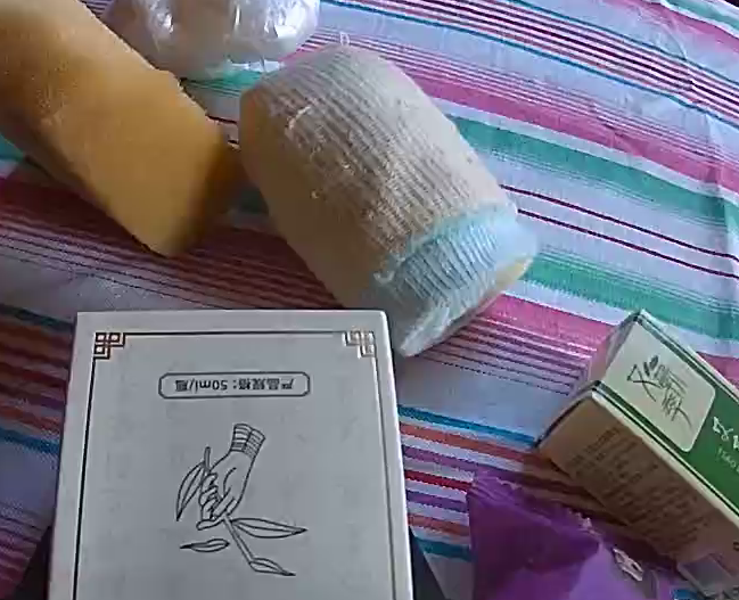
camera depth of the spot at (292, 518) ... 0.095 meters
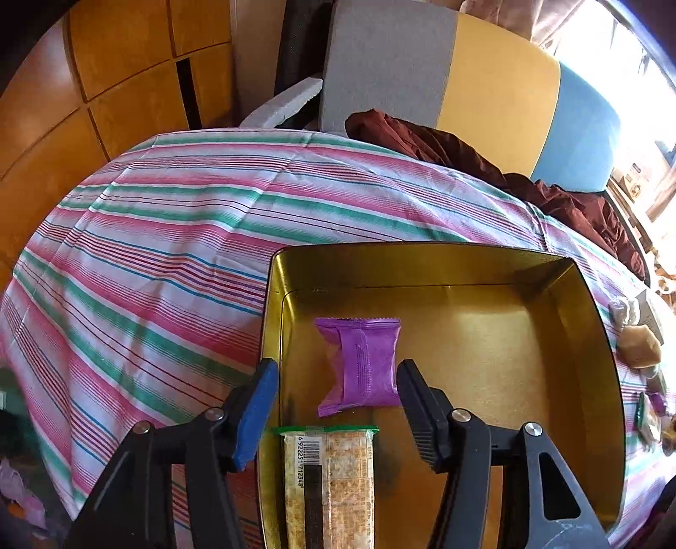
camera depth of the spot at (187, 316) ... 0.188 meters
